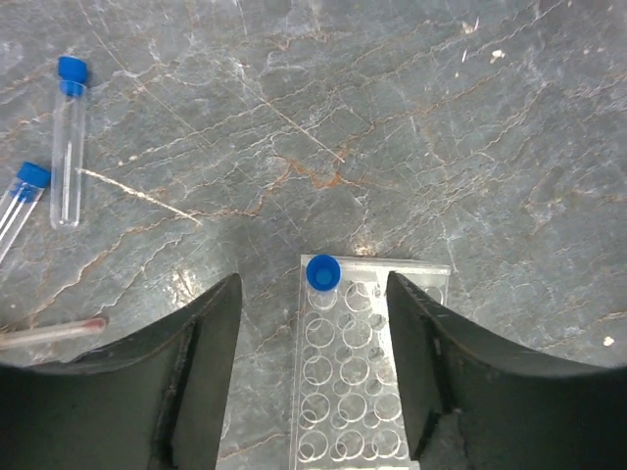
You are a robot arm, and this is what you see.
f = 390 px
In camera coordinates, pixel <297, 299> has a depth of 0.22 meters.
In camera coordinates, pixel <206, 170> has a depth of 0.21 meters.
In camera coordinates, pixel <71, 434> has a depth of 0.07 meters.
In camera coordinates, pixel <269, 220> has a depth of 0.22 meters.
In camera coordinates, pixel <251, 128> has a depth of 0.22 meters.
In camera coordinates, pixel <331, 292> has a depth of 0.22 meters.
